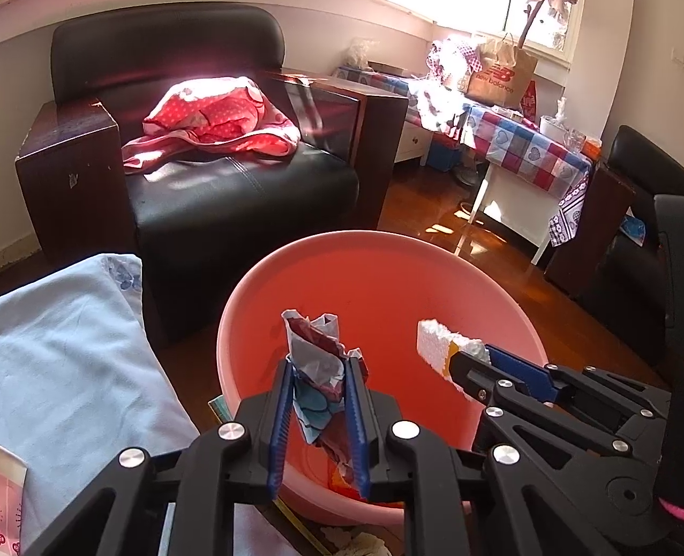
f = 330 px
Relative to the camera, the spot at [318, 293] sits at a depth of 11 inches.
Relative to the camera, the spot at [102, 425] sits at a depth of 6 inches.
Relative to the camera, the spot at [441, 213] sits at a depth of 58 inches.
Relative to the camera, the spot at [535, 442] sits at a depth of 3 inches.
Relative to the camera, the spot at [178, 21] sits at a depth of 27 inches.
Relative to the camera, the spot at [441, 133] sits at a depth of 51 inches.
